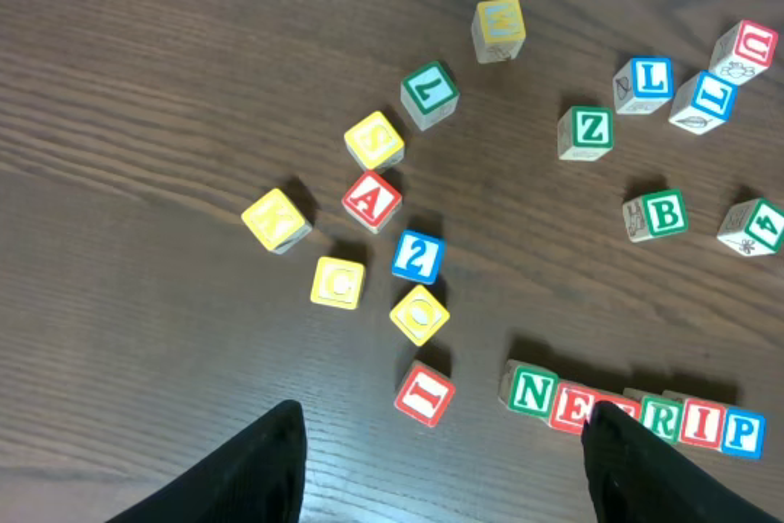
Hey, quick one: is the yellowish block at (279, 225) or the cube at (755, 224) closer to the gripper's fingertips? The yellowish block.
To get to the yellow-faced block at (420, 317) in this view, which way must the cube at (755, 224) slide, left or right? Left.
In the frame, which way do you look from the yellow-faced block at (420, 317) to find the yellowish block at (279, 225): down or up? Up.
